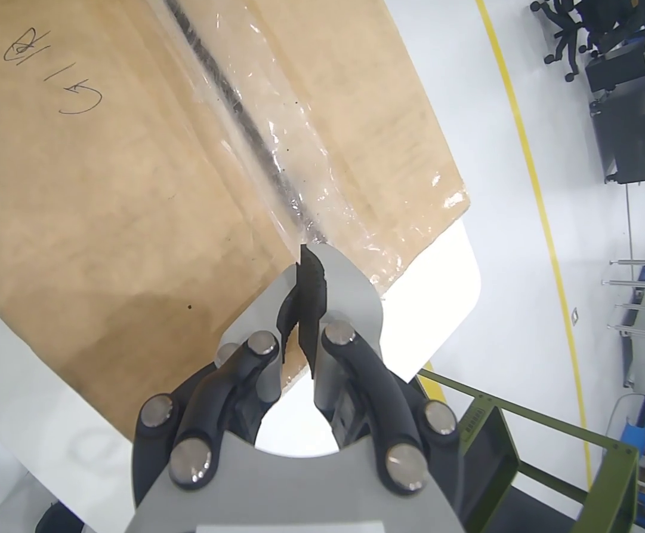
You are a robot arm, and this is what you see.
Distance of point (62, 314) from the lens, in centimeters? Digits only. 9.7
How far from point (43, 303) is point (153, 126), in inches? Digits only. 3.1
